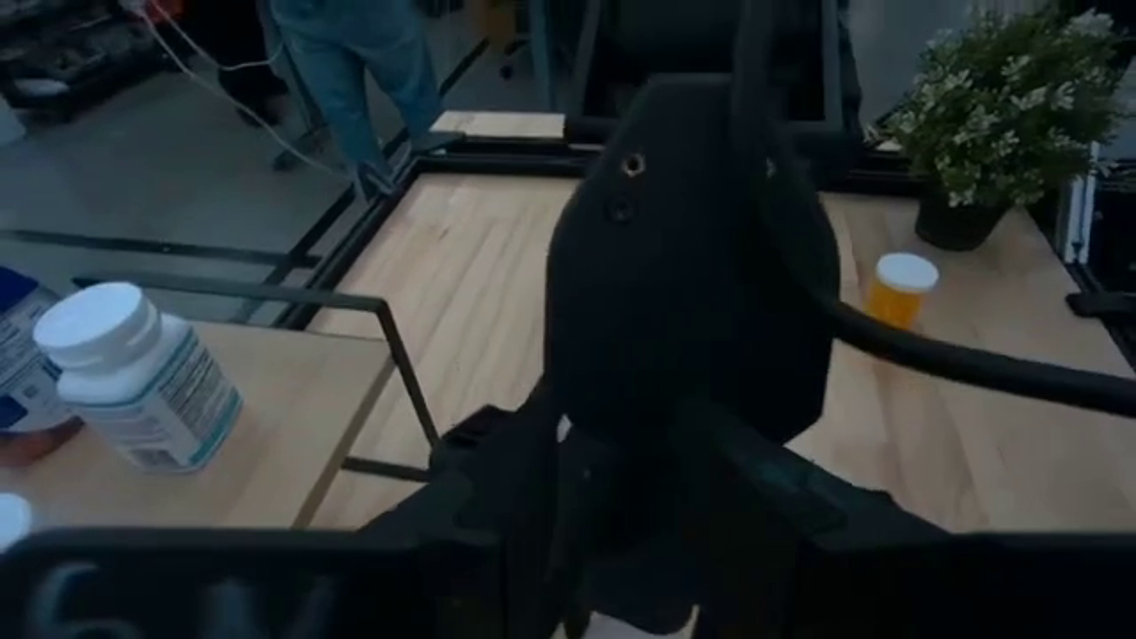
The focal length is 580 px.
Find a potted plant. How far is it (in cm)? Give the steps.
Pixel: (1003, 114)
Edges: (954, 32), (1052, 186)
Size in pixels = √((1052 − 954)² + (186 − 32)²) = 183 px
Physical size ≈ 15.6 cm
Distance from the camera = focal length × physical size / size in pixels = 580 × 15.6 / 183 = 49.4 cm
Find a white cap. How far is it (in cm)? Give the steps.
Pixel: (906, 272)
Edges: (877, 274), (938, 274)
Size in pixels = 938 − 877 = 61 px
Physical size ≈ 4.7 cm
Distance from the camera = focal length × physical size / size in pixels = 580 × 4.7 / 61 = 44.7 cm
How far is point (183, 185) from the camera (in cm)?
258.2
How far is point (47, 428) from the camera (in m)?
0.278
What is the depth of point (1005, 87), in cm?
45.8
